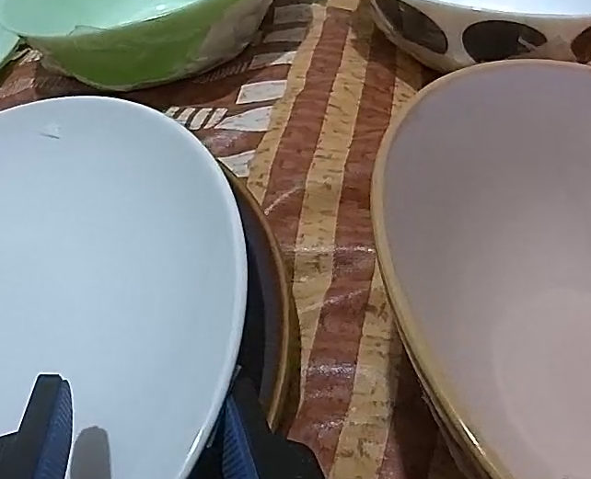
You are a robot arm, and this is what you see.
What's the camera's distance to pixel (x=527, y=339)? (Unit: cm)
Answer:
It's about 14.6 cm away.
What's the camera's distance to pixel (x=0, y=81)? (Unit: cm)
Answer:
It's about 27.2 cm away.
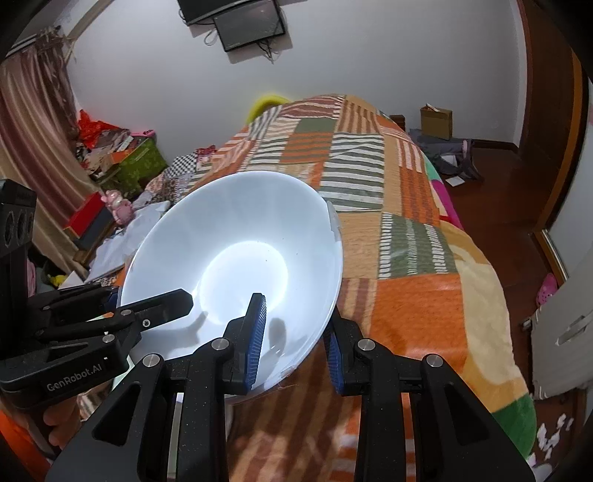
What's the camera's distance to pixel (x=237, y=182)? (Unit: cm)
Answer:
It's about 15.5 cm away.
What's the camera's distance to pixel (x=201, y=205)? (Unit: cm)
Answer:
It's about 16.2 cm away.
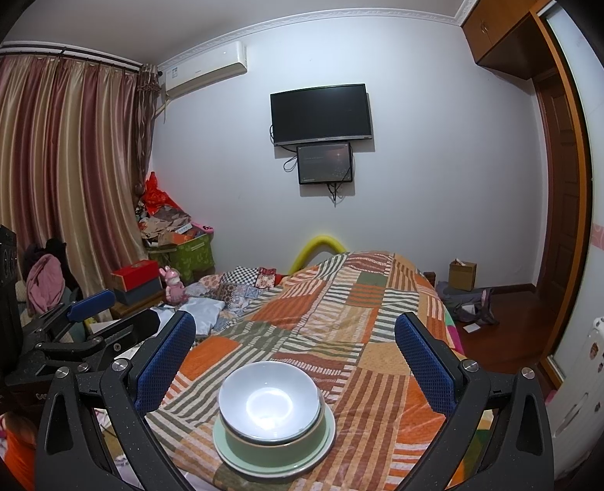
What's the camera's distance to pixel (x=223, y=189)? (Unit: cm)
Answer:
It's about 191.8 cm away.
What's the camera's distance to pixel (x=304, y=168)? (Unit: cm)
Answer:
It's about 166.0 cm away.
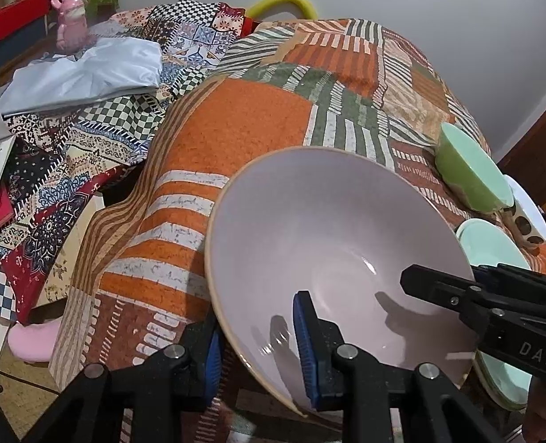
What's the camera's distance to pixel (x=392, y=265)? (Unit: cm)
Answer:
It's about 16.4 cm away.
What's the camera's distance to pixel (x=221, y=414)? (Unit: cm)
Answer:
It's about 9.8 cm away.
